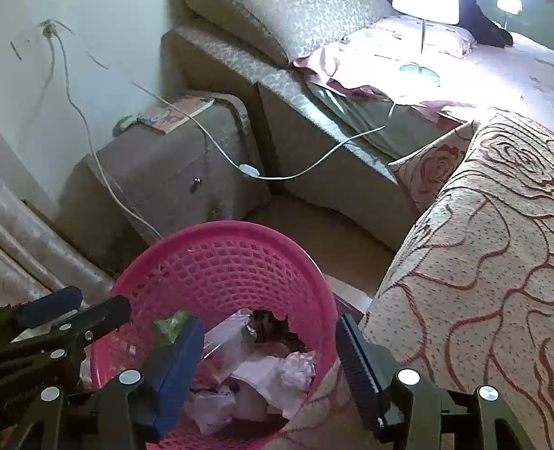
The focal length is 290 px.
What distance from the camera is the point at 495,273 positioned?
0.361 feet

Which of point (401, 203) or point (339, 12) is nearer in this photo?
point (401, 203)

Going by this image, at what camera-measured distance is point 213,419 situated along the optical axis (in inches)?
8.86

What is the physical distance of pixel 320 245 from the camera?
35.25 inches

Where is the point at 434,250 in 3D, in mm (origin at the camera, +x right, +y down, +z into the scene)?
(79, 11, 128)

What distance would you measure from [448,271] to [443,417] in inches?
2.99

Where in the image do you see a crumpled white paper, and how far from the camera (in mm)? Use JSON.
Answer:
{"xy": [296, 370], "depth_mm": 252}

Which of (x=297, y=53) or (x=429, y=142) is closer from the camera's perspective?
(x=429, y=142)

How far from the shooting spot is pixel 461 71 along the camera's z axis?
2.015 feet

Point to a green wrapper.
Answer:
[172,323]

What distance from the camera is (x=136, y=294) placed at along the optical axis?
24.8 centimetres

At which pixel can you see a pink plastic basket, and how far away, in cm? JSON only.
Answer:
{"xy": [221, 228], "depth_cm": 25.2}

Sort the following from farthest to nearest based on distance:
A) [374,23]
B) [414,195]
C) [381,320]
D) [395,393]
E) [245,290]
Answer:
[374,23] > [414,195] > [245,290] > [381,320] > [395,393]

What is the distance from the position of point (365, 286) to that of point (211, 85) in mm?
798

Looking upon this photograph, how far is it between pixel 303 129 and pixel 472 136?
552 mm

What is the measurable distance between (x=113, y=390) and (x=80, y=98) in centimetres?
100.8

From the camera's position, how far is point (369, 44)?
760 mm

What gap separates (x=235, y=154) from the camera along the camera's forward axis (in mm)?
841

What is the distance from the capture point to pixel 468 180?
0.505 ft

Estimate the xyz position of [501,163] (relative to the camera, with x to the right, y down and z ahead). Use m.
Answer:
(0.158, -0.048, 0.154)

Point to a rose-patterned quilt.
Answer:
[529, 295]
